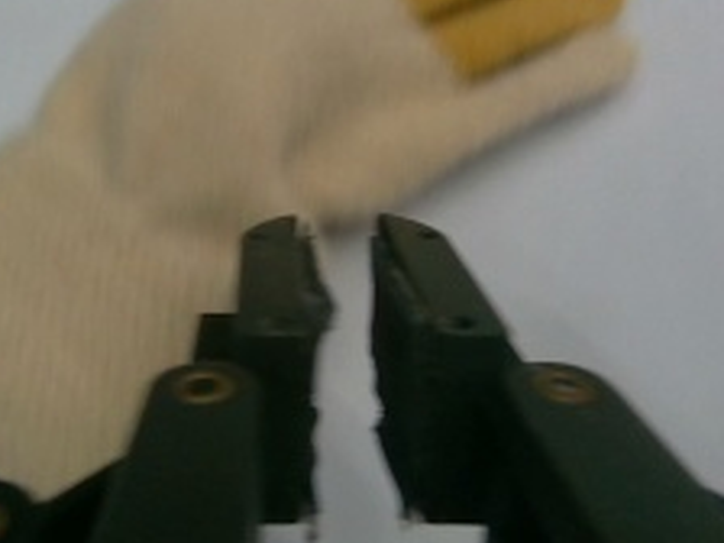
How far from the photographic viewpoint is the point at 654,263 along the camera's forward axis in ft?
0.537

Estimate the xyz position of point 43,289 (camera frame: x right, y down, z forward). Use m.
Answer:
(-0.064, 0.004, 0.135)

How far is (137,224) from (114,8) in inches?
2.80

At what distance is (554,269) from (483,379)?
8.8cm

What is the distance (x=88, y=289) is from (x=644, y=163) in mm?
132

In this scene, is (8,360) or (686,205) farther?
(686,205)

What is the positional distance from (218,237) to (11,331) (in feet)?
0.145

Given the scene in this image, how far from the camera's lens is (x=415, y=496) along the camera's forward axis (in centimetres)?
8.0

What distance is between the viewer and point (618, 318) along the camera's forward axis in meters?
0.157

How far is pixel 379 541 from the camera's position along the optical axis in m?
0.133

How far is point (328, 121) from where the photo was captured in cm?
15.8

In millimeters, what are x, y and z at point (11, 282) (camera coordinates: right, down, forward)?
(-72, 2, 137)

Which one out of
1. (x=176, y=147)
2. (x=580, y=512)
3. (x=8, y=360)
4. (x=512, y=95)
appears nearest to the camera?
(x=580, y=512)

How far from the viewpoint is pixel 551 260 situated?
16.1cm

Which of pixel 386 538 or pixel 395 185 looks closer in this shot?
pixel 386 538

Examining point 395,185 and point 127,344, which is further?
point 395,185

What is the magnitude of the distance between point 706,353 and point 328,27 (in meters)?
0.107

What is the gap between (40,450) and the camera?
114 millimetres

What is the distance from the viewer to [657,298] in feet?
0.524

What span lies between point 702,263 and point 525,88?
56 millimetres

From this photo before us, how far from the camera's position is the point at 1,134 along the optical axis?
164 mm

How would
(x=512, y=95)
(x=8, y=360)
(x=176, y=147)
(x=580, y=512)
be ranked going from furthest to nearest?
1. (x=512, y=95)
2. (x=176, y=147)
3. (x=8, y=360)
4. (x=580, y=512)

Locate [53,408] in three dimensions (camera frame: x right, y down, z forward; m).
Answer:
(-0.054, 0.024, 0.119)
